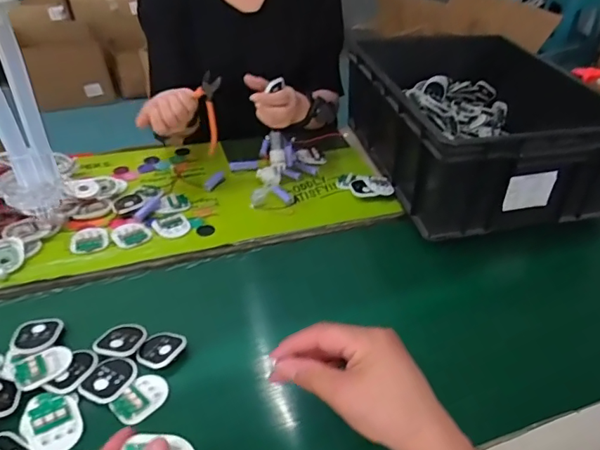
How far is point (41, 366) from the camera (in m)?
0.522
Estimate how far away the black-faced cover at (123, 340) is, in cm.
56.9
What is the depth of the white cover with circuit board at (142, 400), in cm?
51.6
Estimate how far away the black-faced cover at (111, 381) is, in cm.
52.5
